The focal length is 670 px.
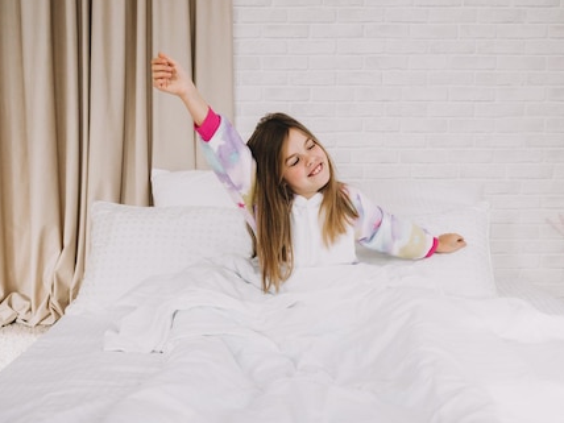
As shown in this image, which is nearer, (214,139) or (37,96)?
(214,139)

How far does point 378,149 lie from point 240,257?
1.13m

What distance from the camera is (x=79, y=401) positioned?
1.28 meters

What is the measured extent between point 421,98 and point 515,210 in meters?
0.64

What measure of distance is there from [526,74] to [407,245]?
124 cm

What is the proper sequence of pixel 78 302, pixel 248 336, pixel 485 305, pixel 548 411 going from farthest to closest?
pixel 78 302 → pixel 485 305 → pixel 248 336 → pixel 548 411

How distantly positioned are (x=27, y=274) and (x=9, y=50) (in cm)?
95

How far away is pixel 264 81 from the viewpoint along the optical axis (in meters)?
2.86

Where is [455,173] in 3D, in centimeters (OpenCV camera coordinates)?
(75, -17, 287)

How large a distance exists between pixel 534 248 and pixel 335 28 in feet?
4.23

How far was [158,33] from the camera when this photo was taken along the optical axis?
9.11 ft

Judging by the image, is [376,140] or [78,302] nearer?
[78,302]

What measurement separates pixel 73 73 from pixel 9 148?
0.45 metres

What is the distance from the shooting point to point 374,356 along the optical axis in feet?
4.55

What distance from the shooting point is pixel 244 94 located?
9.40 feet

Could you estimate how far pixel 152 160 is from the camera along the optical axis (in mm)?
2847

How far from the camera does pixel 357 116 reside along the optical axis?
112 inches

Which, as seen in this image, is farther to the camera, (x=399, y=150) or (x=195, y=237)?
(x=399, y=150)

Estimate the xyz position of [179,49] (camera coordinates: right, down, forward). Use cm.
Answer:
(-41, -66, 277)

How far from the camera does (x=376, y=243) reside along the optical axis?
2.03 metres

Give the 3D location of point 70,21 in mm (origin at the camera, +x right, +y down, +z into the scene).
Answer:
(-857, -770, 2798)

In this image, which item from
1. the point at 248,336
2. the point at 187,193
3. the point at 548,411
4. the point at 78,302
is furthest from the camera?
the point at 187,193

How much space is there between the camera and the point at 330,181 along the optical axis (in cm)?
194
